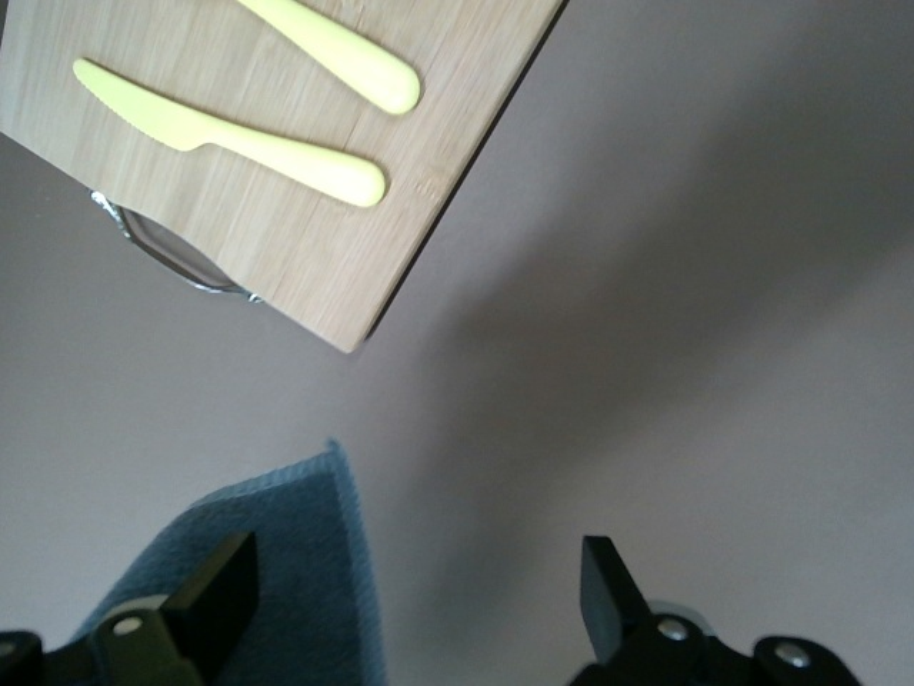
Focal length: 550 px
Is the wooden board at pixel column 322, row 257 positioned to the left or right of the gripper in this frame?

Left

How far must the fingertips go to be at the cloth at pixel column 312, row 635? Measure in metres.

About 0.038 m

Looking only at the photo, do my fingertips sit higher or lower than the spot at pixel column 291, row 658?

Higher

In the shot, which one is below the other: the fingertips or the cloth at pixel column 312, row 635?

The cloth at pixel column 312, row 635

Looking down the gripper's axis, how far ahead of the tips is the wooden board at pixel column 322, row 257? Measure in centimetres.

About 14.0 cm

